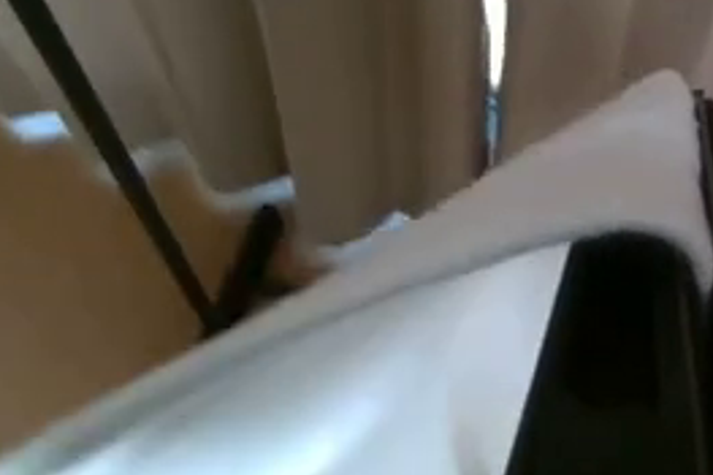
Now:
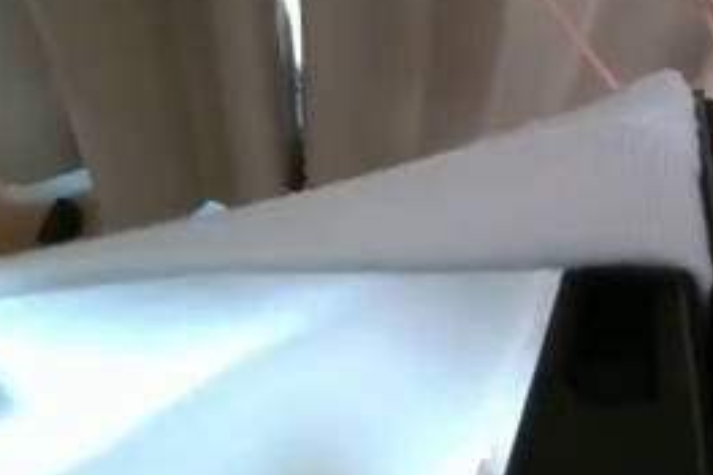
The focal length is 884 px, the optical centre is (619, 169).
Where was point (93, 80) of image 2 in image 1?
[305, 93]
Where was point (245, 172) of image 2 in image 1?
[434, 185]
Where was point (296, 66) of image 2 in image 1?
[493, 83]
